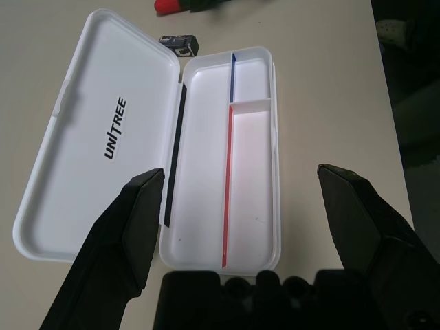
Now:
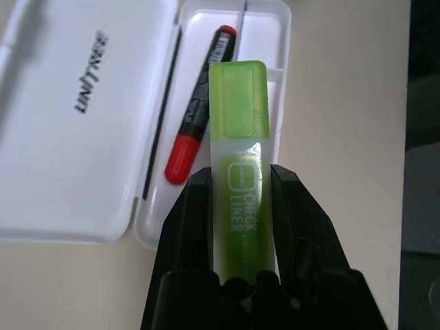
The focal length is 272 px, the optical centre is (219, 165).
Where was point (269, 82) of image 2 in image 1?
[263, 112]
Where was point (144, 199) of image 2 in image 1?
[167, 226]
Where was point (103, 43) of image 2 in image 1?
[123, 105]
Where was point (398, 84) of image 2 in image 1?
[379, 91]
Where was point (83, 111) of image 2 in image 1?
[111, 157]
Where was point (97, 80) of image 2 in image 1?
[120, 133]
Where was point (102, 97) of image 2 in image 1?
[125, 146]
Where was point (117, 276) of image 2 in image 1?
[150, 301]
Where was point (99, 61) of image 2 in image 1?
[121, 119]
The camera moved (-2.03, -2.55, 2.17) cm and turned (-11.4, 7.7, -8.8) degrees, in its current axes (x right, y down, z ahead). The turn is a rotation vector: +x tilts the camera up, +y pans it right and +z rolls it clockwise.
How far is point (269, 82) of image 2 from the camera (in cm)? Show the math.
Match in image 1: (263, 112)
Lens distortion: small
Without the rotation = (263, 112) rotated by (11.4, -7.7, 8.8) degrees = (240, 59)
Shift in x = 240 - 269 = -29 px
Pixels from centre = 240 - 219 = 21 px
Depth = (focal length * move right - pixels from centre * move ahead) / shift = (272 * (-2.03) - 21 * 2.17) / (-29) = (-552.16 - 45.57) / (-29) = -597.73 / (-29) = 20.6 cm
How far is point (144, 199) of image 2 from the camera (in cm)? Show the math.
Match in image 1: (167, 226)
Lens distortion: small
Without the rotation = (167, 226) rotated by (11.4, -7.7, 8.8) degrees = (125, 161)
Shift in y = 161 - 199 = -38 px
Pixels from centre = 161 - 165 = -4 px
Depth = (focal length * move down - pixels from centre * move ahead) / shift = (272 * (-2.55) - (-4) * 2.17) / (-38) = (-693.6 - (-8.68)) / (-38) = -684.92 / (-38) = 18.0 cm
